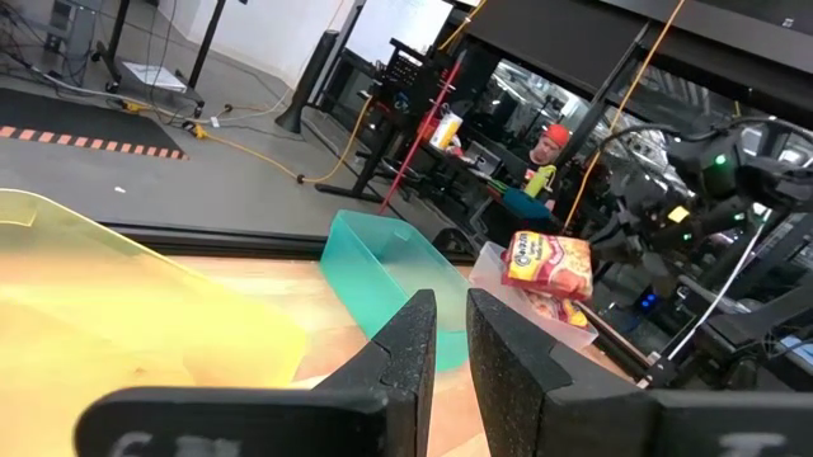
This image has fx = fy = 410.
(1) What gripper opening do I need for the orange Maruchan chicken packet @ (549, 268) in centimetres? Return JSON.
Solution: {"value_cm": 11.1}
